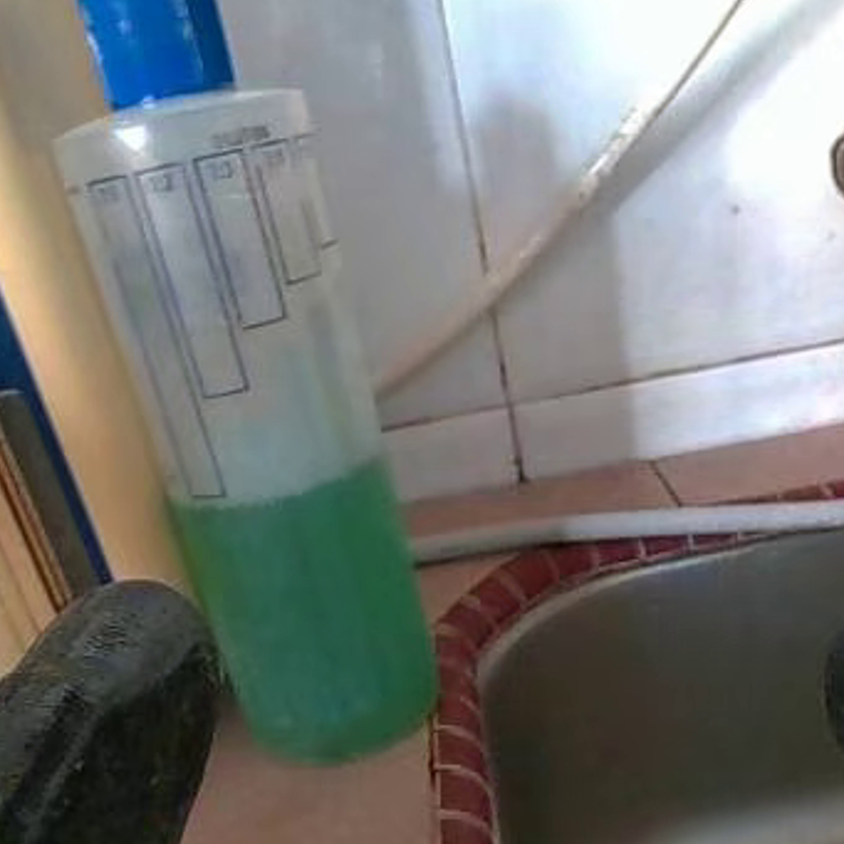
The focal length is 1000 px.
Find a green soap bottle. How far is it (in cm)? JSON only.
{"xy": [275, 451], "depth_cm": 24.1}
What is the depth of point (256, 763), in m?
0.28
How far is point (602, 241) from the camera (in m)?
0.41
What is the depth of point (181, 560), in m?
0.26
